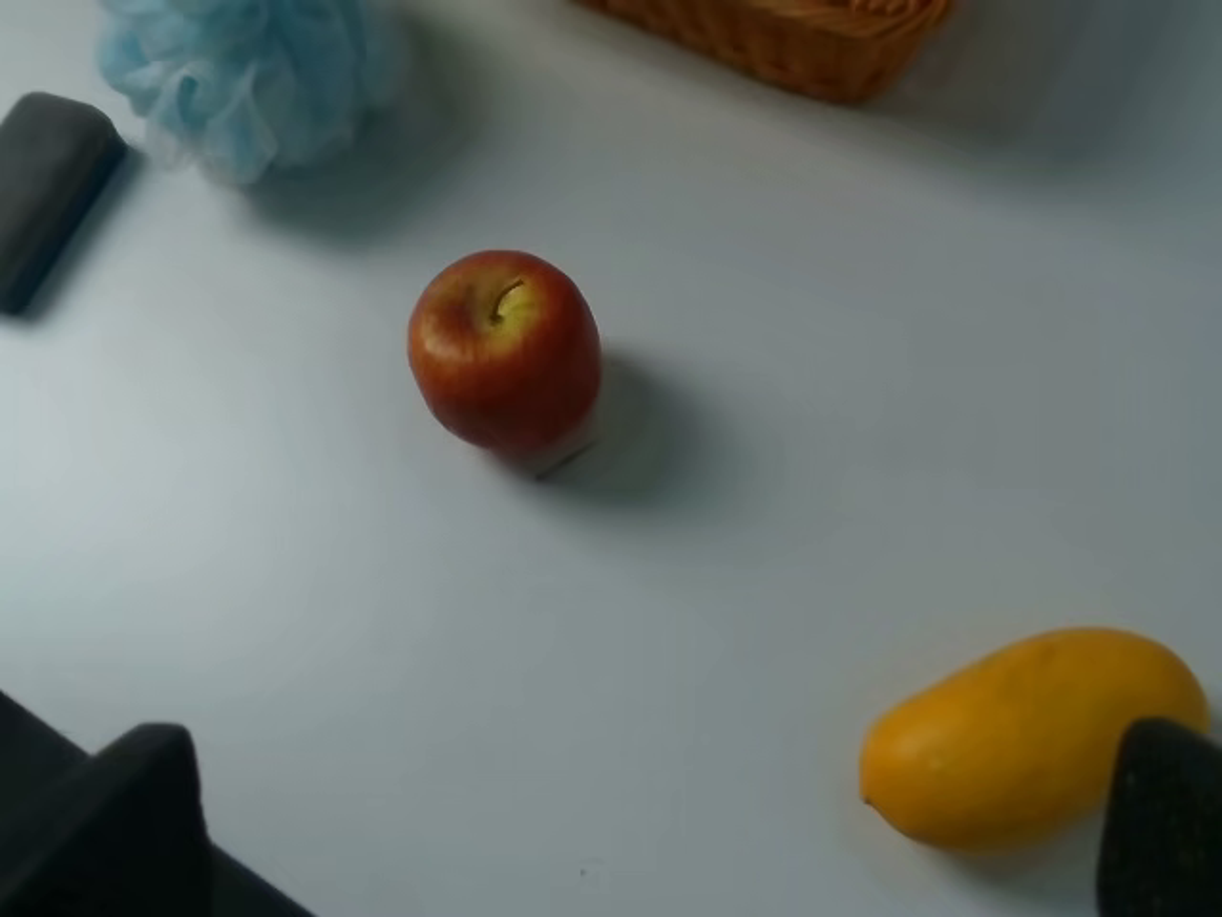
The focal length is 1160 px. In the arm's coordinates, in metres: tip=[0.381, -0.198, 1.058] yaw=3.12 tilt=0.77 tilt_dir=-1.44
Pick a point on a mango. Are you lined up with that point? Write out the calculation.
Mango: at (1033, 736)
Going straight down, the gripper lands at: (730, 858)
Offset right in the image ~ 0.098 m
Offset up in the image ~ 0.033 m
Image right, in the arm's axes = (cos(yaw), sin(yaw)) = (cos(3.12), sin(3.12)) = (-1.000, 0.022)
Image up, in the arm's axes = (-sin(yaw), cos(yaw)) = (-0.022, -1.000)
Move = offset right * image right + offset up * image up = 0.098 * (-1.000, 0.022) + 0.033 * (-0.022, -1.000) = (-0.099, -0.031) m
Target = tip + move = (0.381, -0.198) + (-0.099, -0.031) = (0.282, -0.229) m
Distance to move = sqrt((-0.099)**2 + (-0.031)**2) = 0.104 m
Lined up (within 0.02 m)? 0.104 >= 0.02, so no
